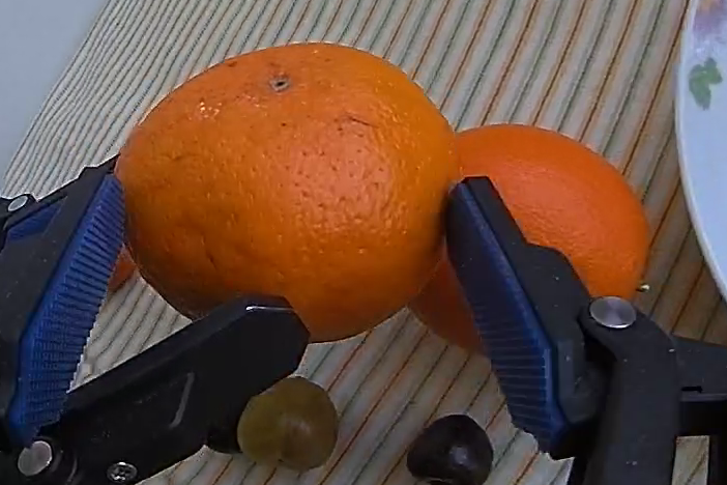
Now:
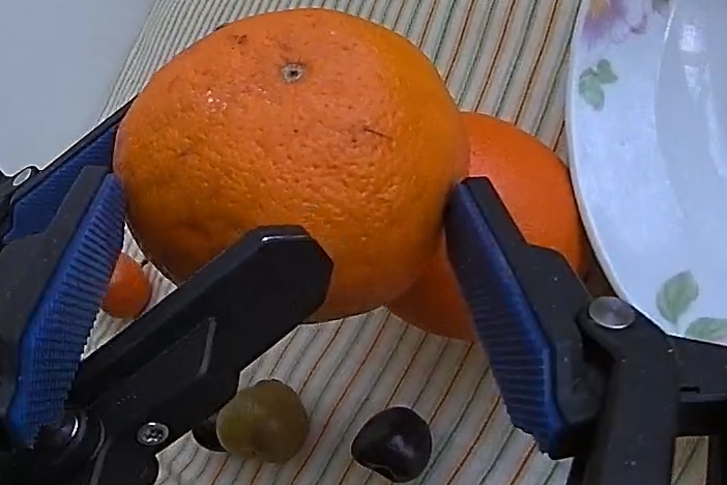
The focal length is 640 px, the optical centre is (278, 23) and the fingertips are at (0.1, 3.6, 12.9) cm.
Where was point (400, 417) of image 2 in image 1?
[458, 424]
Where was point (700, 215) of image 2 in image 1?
out of view
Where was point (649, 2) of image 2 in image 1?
out of view
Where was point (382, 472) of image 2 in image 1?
out of view
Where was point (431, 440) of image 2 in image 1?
[492, 451]
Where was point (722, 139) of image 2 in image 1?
out of view
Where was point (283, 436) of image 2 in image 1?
[317, 442]
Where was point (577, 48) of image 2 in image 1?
[687, 41]
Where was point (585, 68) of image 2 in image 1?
[694, 64]
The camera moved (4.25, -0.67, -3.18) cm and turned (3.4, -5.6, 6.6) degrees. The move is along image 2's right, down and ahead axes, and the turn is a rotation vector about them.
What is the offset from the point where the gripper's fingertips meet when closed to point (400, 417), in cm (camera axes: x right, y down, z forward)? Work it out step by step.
Match in image 1: (458, 424)
Lens distortion: too large to triangulate
Depth ≈ 16.9 cm
Right of the camera ≈ 3.8 cm
Down from the camera ≈ 12.3 cm
From the fingertips = (right, down, depth) − fingertips = (3.8, 12.3, 16.9) − (0.1, 3.6, 12.9) = (3.7, 8.7, 4.0) cm
If I closed now, would that point be between the fingertips? no
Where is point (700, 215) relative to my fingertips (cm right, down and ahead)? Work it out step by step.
Match in image 1: out of view, so can't triangulate
Depth ≈ 13.6 cm
Right of the camera ≈ 11.1 cm
Down from the camera ≈ 5.1 cm
From the fingertips = (right, down, depth) − fingertips = (11.1, 5.1, 13.6) − (0.1, 3.6, 12.9) = (11.0, 1.5, 0.7) cm
If I closed now, would that point be between the fingertips? no
